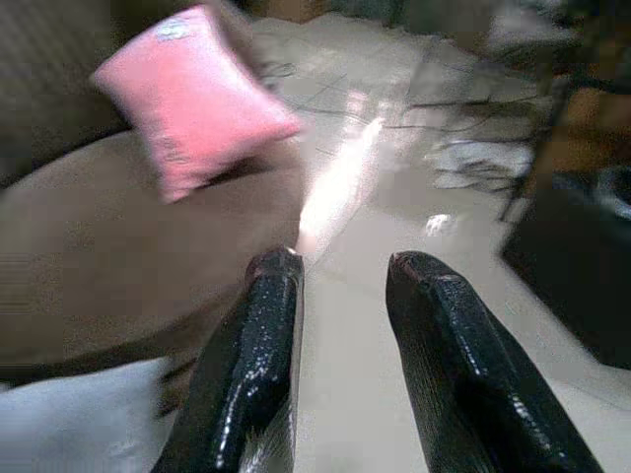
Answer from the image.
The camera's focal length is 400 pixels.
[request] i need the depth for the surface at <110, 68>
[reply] 81.2 cm
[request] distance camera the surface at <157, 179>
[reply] 74.1 cm
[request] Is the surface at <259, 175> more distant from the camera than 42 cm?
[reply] Yes
